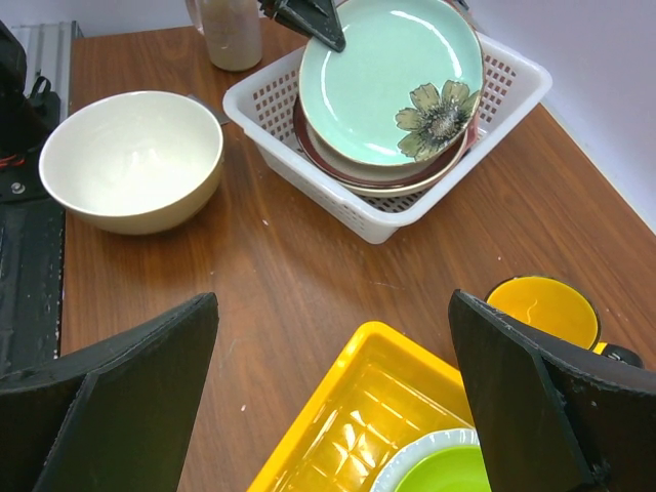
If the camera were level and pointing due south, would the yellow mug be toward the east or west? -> west
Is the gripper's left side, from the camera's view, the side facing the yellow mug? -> no
